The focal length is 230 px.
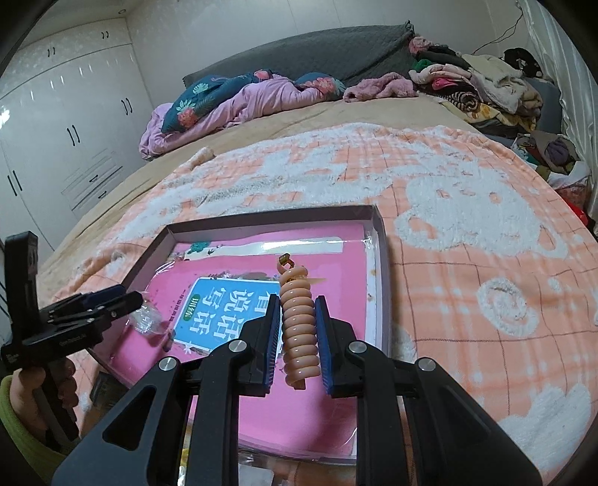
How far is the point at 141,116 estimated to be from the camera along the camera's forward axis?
1945 millimetres

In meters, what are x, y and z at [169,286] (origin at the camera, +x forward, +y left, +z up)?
(0.259, 0.164, -0.052)

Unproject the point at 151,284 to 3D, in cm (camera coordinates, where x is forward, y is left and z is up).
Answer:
(27.1, 20.5, -5.4)

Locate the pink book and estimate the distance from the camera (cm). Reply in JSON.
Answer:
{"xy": [299, 403], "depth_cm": 13.5}

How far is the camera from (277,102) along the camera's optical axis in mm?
1169

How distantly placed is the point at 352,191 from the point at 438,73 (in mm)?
1319

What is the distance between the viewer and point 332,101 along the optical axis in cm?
119.1

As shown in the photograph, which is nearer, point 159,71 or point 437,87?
point 437,87

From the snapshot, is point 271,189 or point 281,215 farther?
point 271,189

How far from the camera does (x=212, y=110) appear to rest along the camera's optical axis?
3.993ft

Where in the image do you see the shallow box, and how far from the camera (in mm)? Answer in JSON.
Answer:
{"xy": [381, 239], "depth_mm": 200}

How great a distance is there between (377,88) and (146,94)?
268.9 centimetres

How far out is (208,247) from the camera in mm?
302

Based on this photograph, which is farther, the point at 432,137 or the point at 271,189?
the point at 432,137

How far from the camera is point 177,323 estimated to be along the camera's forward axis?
0.210m

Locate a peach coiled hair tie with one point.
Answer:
(299, 336)

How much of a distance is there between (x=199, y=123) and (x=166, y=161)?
37.3 cm

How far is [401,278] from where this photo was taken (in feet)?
0.635

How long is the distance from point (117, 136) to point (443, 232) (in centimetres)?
284.1

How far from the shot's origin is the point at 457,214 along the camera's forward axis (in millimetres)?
238
